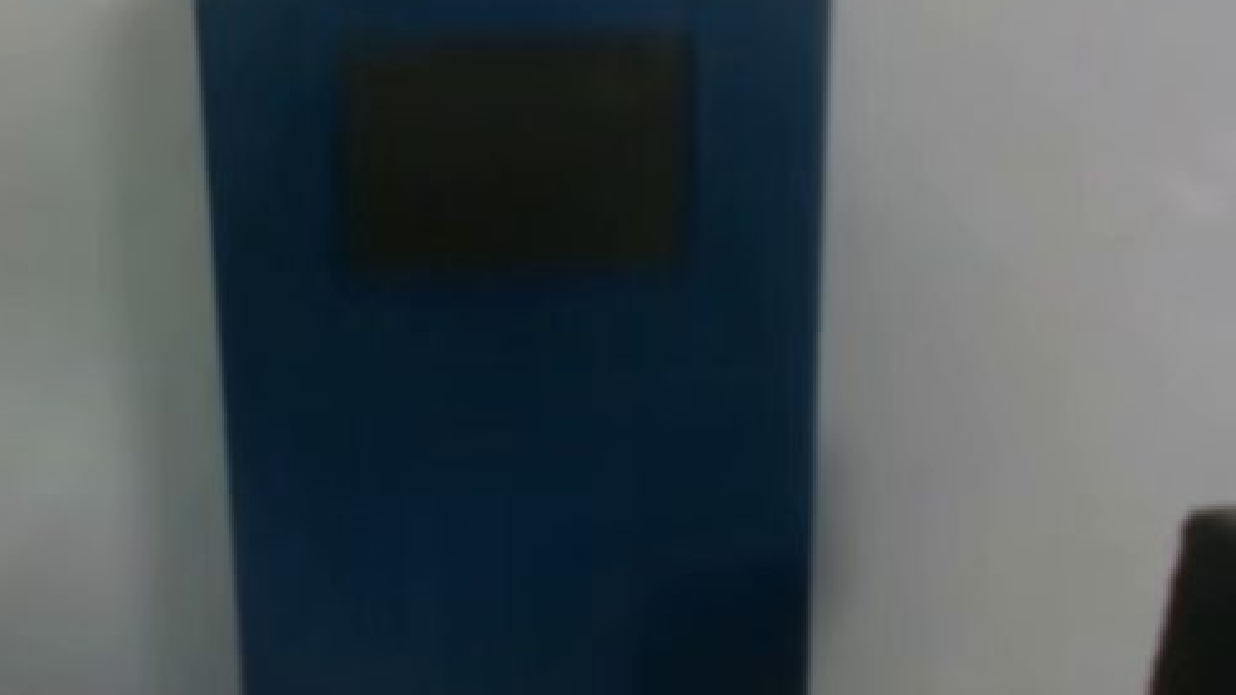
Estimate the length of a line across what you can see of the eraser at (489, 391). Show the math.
True span ≈ 5.0 cm
Endpoints: (222, 391), (814, 391)
Span in pixels = 814 - 222 = 592 px
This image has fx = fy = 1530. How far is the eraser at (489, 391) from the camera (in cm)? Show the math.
Depth = focal length * true span / span in pixels = 1530 * 5.0 / 592 = 12.9 cm
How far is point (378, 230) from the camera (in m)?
0.126
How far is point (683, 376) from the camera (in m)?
0.127
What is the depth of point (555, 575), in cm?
13.1
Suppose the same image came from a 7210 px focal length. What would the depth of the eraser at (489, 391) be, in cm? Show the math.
Depth = focal length * true span / span in pixels = 7210 * 5.0 / 592 = 60.9 cm
